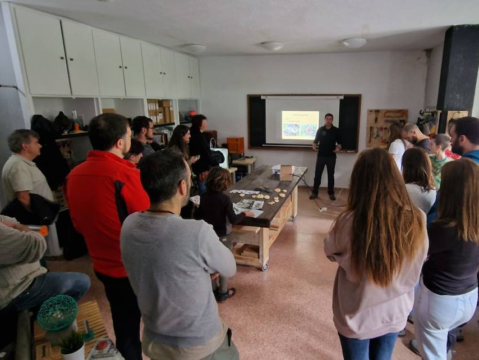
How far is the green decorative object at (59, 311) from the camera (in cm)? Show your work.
Endpoints: (37, 313), (77, 313)
True size ≈ 18.7 cm
Apparent size = 77 - 37 = 40 px
Focal length ≈ 300 px
Depth = focal length · true size / apparent size = 300 · 18.7 / 40 = 140.2 cm
